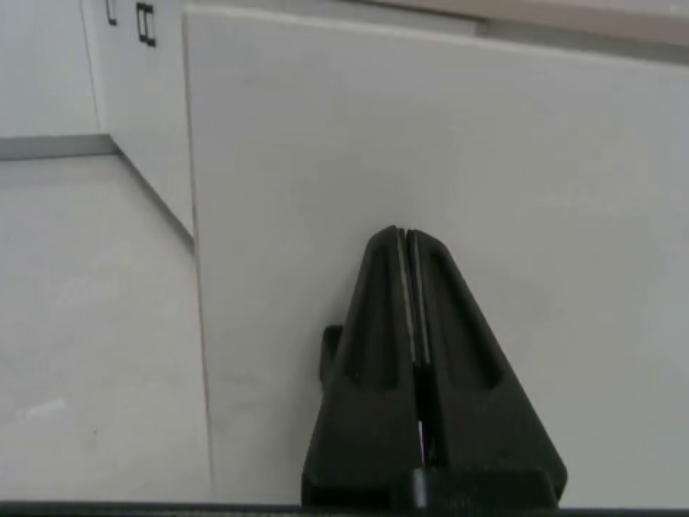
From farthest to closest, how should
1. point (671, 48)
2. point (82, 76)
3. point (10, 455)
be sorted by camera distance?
point (82, 76) → point (10, 455) → point (671, 48)

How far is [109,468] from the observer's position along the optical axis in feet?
2.76

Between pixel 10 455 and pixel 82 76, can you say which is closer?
pixel 10 455

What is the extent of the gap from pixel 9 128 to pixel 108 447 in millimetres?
1368

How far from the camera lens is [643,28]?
0.24 meters

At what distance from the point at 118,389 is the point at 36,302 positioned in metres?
0.37

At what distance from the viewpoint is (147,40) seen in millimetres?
1231

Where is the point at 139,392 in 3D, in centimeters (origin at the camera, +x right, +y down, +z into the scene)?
(-43.1, 28.4, 100.2)

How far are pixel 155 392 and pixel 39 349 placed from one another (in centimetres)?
30.3

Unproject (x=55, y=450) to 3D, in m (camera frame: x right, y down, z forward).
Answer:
(-0.521, 0.346, 0.859)

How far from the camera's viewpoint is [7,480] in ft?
2.59

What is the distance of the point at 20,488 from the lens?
2.550 feet

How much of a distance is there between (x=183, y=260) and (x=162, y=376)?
1.594 ft

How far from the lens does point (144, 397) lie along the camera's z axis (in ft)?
3.27

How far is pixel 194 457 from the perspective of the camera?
2.872 ft

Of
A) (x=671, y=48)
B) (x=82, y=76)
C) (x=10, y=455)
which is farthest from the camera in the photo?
(x=82, y=76)

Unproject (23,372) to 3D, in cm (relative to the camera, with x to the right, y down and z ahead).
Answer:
(-67.4, 24.1, 100.6)

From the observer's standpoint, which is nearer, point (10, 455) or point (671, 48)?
point (671, 48)

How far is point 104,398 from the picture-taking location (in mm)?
981

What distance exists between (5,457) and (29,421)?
8.2cm

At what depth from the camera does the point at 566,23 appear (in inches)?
11.00

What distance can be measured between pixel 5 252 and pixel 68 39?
0.80 m
